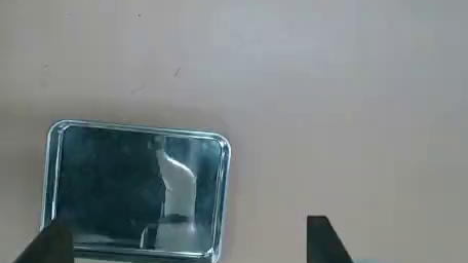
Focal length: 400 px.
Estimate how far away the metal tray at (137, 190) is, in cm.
58.6
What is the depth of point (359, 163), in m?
0.605
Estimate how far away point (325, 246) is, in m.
0.115
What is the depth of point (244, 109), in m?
0.596
